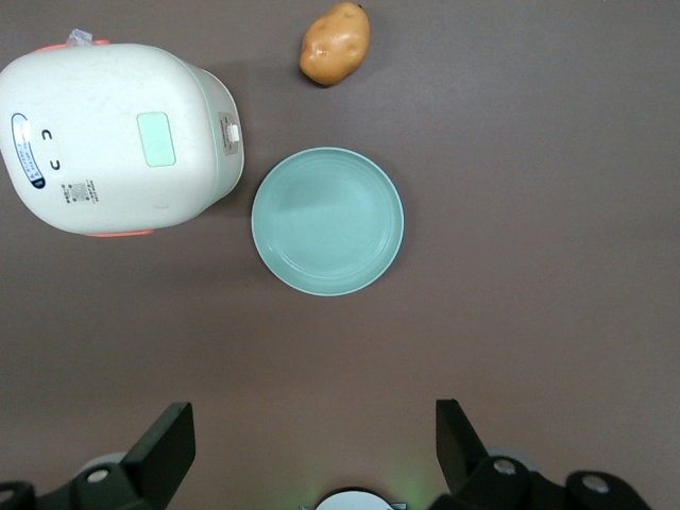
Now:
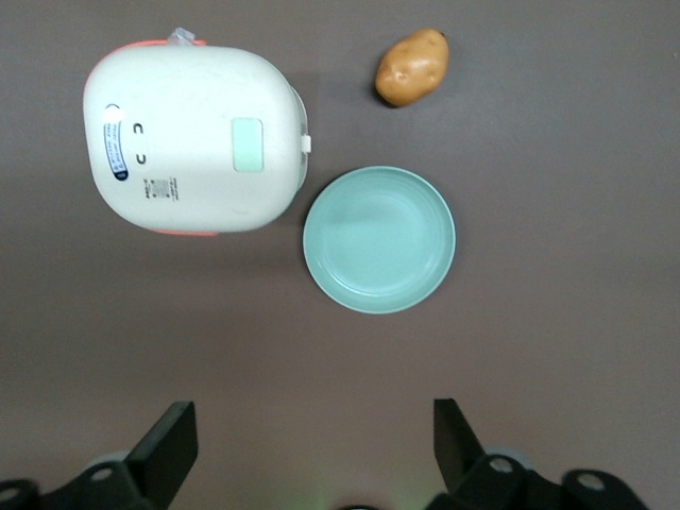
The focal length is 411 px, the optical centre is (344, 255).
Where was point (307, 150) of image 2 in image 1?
[235, 139]
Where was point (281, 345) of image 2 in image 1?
[248, 337]
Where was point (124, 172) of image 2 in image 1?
[41, 180]
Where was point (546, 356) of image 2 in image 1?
[513, 321]
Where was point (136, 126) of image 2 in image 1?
[44, 133]
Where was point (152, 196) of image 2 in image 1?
[72, 200]
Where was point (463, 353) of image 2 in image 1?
[429, 326]
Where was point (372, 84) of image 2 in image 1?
[298, 65]
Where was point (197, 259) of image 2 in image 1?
[153, 261]
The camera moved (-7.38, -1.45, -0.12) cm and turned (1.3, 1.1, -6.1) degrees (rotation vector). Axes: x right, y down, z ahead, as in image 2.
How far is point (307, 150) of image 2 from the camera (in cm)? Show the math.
Same point in image 1: (235, 139)
Lens distortion: small
Corrected for the turn = (235, 139) rotated by (-1.3, -1.1, 6.1) degrees = (240, 137)
Shift in x = 240 - 307 = -67 px
Pixels from centre = 240 - 344 = -104 px
Depth = (focal length * move right - pixels from centre * move ahead) / shift = (411 * (-7.38) - (-104) * (-0.12)) / (-67) = (-3033.18 - 12.48) / (-67) = -3045.66 / (-67) = 45.5 cm
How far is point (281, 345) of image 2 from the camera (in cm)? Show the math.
Same point in image 1: (248, 337)
Lens distortion: small
Corrected for the turn = (248, 337) rotated by (-1.3, -1.1, 6.1) degrees = (230, 336)
Shift in x = 230 - 281 = -51 px
Pixels from centre = 230 - 344 = -114 px
Depth = (focal length * move right - pixels from centre * move ahead) / shift = (411 * (-7.38) - (-114) * (-0.12)) / (-51) = (-3033.18 - 13.68) / (-51) = -3046.86 / (-51) = 59.7 cm
